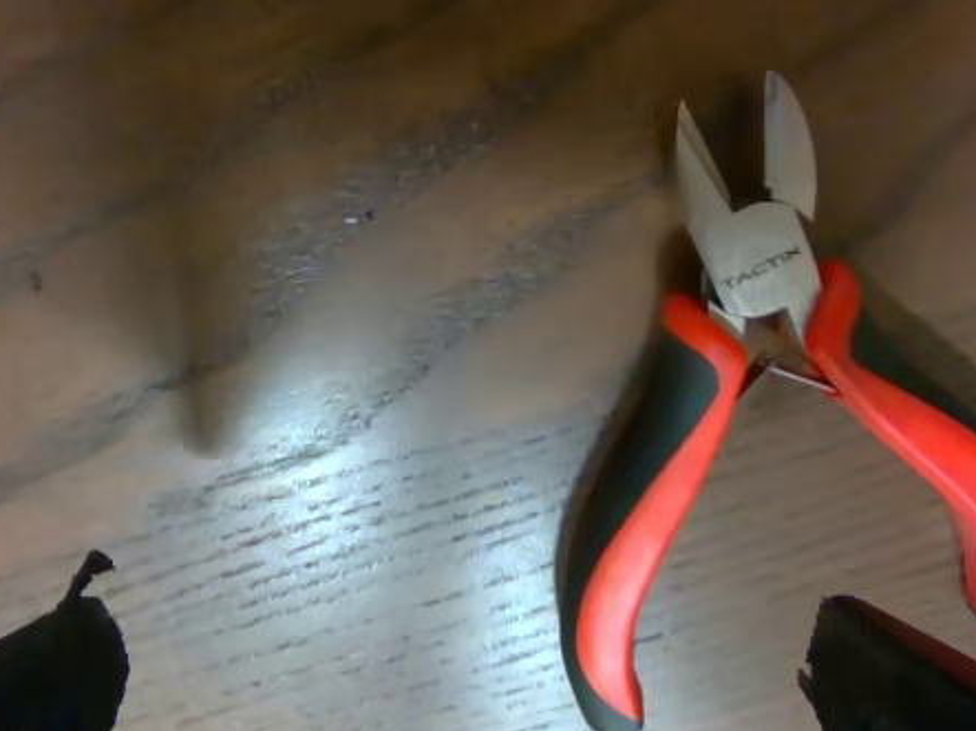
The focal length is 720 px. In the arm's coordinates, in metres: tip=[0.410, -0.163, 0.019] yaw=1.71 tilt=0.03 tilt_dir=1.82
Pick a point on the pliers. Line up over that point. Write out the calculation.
Pliers: at (787, 297)
Where the gripper would land: (453, 526)
Error right in the image ≈ 0.044 m
Error up in the image ≈ 0.044 m
Image right, in the arm's axes = (cos(yaw), sin(yaw)) = (cos(1.71), sin(1.71)) = (-0.139, 0.990)
Image up, in the arm's axes = (-sin(yaw), cos(yaw)) = (-0.990, -0.139)
Move = error right × image right + error up × image up = 0.044 × (-0.139, 0.990) + 0.044 × (-0.990, -0.139) = (-0.050, 0.037) m
New position = tip + move = (0.410, -0.163) + (-0.050, 0.037) = (0.360, -0.126) m
Distance to move = √((-0.050)² + 0.037²) = 0.062 m
Lined up already (within 0.02 m)? 0.062 ≥ 0.02, so no
